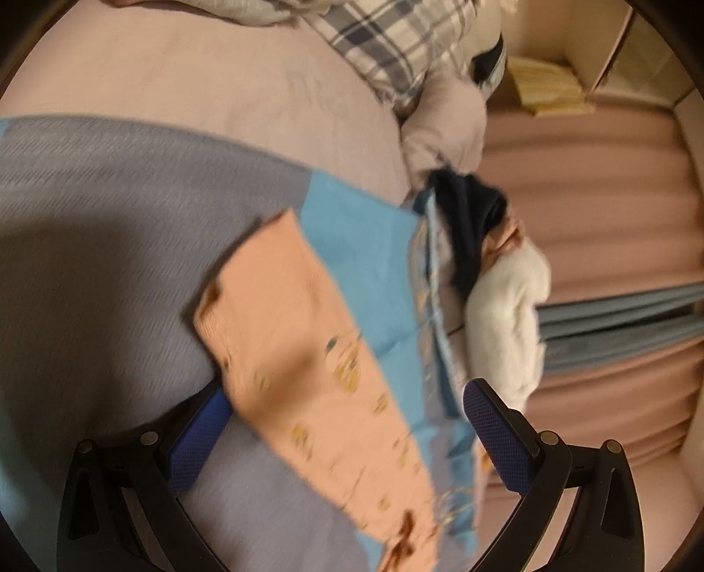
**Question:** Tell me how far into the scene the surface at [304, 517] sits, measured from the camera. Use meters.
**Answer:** 0.124 m

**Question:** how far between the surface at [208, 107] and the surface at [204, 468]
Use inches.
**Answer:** 6.5 in

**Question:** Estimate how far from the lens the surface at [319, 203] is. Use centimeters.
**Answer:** 17.4 cm

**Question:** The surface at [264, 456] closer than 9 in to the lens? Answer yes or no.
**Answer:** yes

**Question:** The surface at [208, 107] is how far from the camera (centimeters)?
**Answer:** 9.7 cm

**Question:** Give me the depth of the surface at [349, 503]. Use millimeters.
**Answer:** 168 mm

